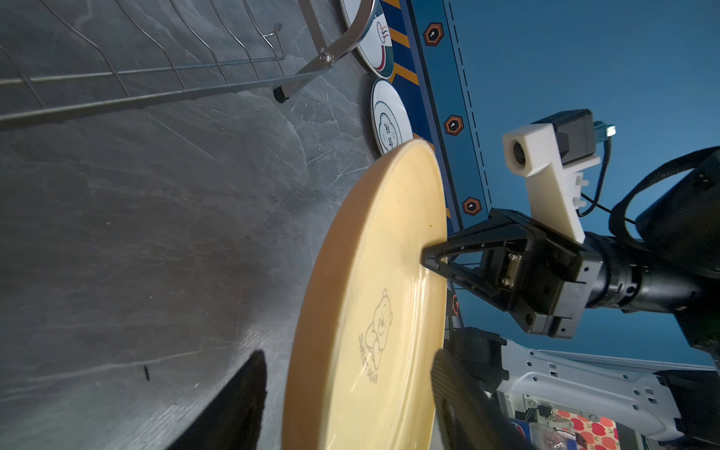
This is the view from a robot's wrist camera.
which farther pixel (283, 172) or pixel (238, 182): Pixel (283, 172)
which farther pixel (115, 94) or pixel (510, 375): Pixel (510, 375)
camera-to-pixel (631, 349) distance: 57.7 centimetres
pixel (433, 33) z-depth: 58.0 centimetres
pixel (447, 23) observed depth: 56.3 centimetres
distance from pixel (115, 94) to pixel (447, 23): 63.5 centimetres
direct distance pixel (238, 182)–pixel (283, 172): 5.9 centimetres
